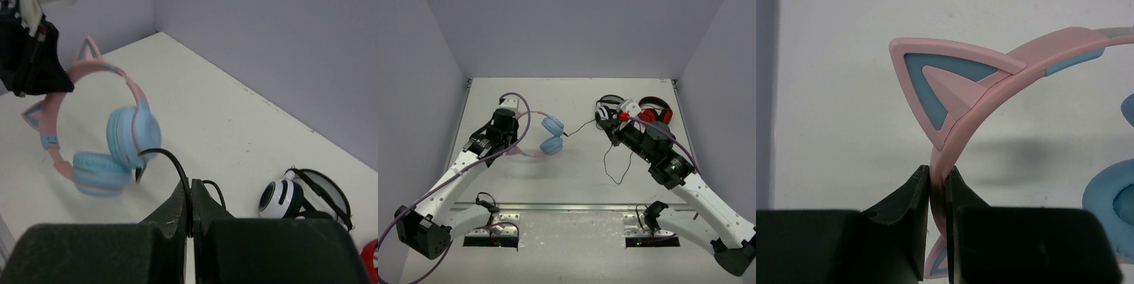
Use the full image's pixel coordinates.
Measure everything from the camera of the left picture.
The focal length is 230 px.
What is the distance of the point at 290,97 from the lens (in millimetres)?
647

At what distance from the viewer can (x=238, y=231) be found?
0.033 meters

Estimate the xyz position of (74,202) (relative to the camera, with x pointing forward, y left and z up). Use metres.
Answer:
(0.464, 0.237, -0.118)

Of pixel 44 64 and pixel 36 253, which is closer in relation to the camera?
pixel 36 253

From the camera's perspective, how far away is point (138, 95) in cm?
33.1

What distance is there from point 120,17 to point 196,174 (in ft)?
1.986

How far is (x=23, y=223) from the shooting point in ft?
1.412

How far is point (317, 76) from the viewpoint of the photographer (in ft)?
1.858

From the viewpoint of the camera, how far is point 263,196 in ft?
1.563

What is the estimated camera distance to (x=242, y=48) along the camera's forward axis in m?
0.674

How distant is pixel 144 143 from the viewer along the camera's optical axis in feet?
1.036

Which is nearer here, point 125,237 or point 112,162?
point 125,237

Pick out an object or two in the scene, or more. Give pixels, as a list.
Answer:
- cable [177,164]

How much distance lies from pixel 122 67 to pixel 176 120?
0.274 metres

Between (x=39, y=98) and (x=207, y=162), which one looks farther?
(x=39, y=98)

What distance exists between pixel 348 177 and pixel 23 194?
73.1 centimetres

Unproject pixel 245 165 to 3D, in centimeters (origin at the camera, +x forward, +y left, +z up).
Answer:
(55.8, -12.8, -5.2)

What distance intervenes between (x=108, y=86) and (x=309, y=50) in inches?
21.31
